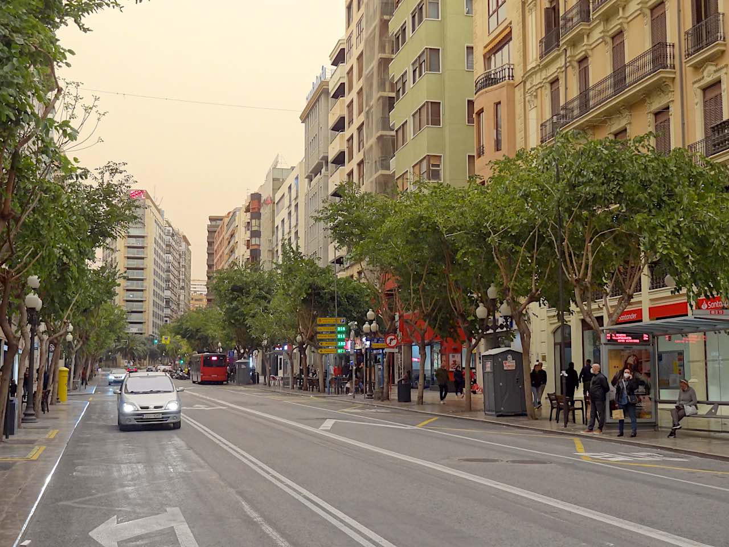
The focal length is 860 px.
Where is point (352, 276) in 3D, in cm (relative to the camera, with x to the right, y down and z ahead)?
(-92, 25, 6788)

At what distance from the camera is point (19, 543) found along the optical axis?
9.02 meters

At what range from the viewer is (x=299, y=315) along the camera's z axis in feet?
195

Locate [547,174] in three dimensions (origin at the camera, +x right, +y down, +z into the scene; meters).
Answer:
(5.30, -2.87, 25.00)

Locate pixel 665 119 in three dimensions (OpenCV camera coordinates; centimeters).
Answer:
(1126, -574, 3219)

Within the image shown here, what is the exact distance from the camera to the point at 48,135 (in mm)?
11953

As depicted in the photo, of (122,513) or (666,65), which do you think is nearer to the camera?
(122,513)

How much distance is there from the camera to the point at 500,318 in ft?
154

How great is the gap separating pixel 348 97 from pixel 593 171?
5749cm

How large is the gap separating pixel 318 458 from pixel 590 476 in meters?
5.20

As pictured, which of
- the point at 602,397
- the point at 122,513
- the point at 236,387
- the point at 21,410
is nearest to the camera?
the point at 122,513

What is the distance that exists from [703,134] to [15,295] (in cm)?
2302

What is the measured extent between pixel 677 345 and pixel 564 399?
575cm

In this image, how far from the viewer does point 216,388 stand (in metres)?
70.5

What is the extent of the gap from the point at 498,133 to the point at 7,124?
116 feet

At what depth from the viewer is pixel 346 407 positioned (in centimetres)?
3866

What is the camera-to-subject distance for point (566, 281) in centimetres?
2961

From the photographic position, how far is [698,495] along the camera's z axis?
12141 millimetres

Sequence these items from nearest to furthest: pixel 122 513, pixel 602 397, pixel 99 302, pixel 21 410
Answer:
1. pixel 122 513
2. pixel 602 397
3. pixel 21 410
4. pixel 99 302

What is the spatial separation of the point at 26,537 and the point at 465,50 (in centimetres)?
5046

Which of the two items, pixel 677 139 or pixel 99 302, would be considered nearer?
pixel 677 139

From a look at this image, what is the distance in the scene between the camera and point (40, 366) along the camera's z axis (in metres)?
34.1

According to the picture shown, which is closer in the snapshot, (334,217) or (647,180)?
(647,180)
